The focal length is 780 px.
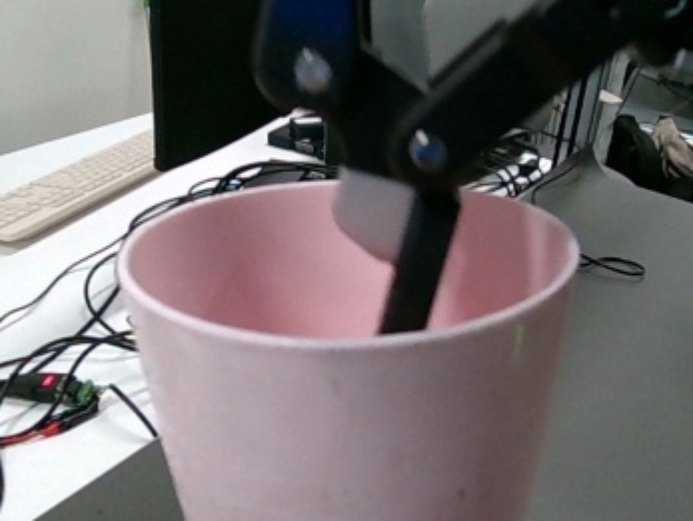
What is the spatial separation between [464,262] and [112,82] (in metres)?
2.692

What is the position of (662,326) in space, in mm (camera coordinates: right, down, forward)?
(384, 80, 909)

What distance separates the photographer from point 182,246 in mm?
132

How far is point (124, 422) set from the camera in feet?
2.430

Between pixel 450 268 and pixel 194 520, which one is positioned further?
pixel 450 268

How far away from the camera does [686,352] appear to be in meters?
0.863

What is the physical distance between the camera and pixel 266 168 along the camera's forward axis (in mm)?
1132

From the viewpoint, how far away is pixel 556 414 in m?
0.758

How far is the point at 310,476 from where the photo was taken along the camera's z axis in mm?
98

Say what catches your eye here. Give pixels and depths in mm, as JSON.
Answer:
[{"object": "cup", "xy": [360, 478], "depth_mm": 98}]

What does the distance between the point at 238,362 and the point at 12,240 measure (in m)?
1.032

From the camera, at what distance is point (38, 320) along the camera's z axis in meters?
0.888

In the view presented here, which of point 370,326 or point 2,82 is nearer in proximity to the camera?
point 370,326

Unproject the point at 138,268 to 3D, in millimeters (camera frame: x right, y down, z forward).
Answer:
(-30, 1, 117)

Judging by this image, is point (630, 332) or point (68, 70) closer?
point (630, 332)

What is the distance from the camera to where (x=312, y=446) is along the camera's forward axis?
0.314 ft

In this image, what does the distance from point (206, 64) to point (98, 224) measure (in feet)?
1.038

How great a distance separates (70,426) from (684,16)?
0.715 meters
